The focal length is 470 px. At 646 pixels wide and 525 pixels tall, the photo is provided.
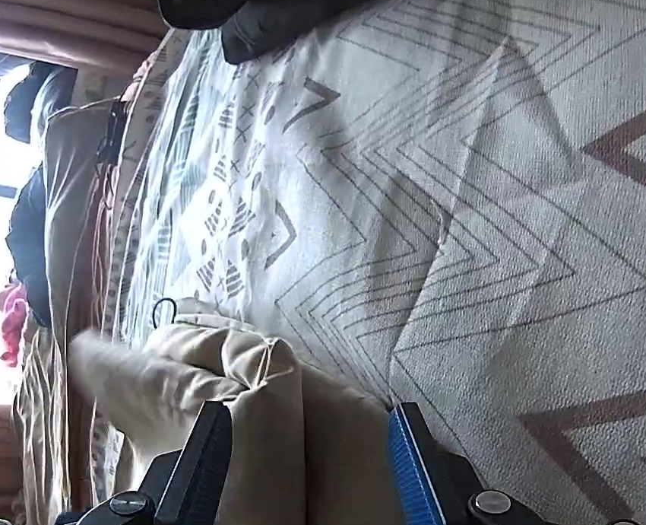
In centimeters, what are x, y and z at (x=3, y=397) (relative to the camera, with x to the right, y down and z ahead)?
(-117.1, 47.0, 144.4)

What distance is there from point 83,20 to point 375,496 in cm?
154.3

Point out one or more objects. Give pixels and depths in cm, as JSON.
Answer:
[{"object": "beige garment", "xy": [255, 467], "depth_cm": 15.4}]

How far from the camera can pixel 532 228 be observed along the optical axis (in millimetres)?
145

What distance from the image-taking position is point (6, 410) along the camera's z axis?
1401mm

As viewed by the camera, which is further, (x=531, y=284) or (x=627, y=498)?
(x=531, y=284)

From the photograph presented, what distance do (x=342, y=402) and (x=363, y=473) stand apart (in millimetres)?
27

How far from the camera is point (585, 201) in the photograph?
13.0cm

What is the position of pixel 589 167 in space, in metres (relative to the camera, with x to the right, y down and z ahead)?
(0.081, -0.030, 0.131)

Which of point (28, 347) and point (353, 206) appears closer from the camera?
point (353, 206)

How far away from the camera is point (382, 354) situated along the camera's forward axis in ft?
0.635

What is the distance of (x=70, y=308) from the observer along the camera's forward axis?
3.067ft

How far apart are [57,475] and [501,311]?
139.4 cm

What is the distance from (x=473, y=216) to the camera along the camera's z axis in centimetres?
16.7

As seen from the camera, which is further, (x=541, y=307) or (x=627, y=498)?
(x=541, y=307)

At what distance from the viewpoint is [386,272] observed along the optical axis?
200 mm

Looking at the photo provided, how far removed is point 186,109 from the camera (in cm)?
57.6

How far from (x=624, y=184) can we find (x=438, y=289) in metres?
0.078
